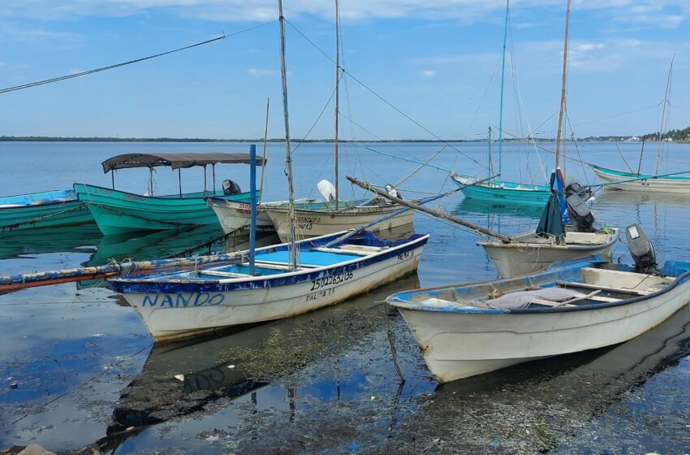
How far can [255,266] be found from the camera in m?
12.3

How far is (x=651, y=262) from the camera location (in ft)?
39.2

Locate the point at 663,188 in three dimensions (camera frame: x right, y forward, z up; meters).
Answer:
(21.69, 41.16, 2.63)

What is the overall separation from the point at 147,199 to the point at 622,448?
817 inches

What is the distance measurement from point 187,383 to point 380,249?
23.2 ft

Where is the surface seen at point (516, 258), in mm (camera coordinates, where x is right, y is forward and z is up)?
(3981, 14016, -725)

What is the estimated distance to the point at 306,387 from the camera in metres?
8.34

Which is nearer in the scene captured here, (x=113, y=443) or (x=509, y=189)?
(x=113, y=443)

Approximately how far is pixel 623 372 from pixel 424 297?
3269 millimetres

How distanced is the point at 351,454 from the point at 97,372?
4473 mm

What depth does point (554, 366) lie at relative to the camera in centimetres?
914

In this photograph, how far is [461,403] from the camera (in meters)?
7.84

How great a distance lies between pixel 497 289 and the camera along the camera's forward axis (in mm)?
10250

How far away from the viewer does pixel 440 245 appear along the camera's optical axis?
21.3 meters

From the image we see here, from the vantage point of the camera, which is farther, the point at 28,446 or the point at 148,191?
the point at 148,191

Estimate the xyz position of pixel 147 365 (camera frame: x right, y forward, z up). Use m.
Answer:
(-3.04, 9.30, -2.12)

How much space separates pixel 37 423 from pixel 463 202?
34482 millimetres

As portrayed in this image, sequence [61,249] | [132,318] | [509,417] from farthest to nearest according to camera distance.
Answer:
[61,249], [132,318], [509,417]

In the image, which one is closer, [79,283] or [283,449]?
[283,449]

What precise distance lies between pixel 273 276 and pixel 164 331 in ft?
6.64

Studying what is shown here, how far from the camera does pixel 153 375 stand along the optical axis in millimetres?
8852

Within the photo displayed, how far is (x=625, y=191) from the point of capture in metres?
44.0

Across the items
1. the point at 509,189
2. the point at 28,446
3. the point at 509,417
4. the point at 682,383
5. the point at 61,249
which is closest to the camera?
the point at 28,446
